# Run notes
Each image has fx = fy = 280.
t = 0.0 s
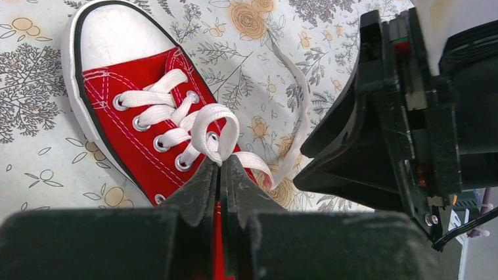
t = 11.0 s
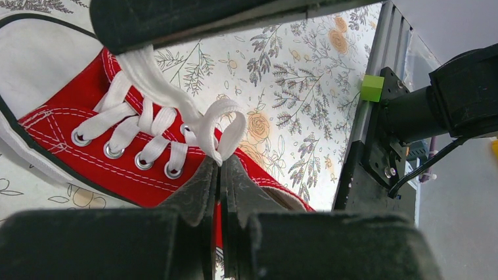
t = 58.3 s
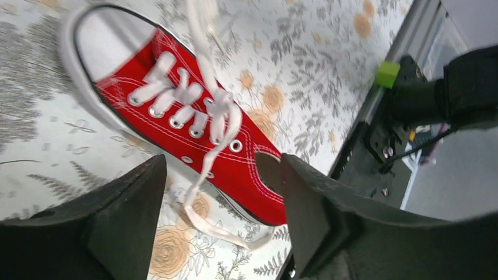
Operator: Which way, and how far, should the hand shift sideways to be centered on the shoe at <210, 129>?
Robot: Left 0.9cm
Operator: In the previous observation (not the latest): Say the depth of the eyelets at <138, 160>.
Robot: Approx. 14.5cm
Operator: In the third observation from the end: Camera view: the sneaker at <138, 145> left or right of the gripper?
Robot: Left
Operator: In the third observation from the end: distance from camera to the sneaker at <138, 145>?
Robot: Approx. 15.2cm
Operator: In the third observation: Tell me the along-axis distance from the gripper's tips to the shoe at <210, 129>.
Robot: Approx. 4.2cm
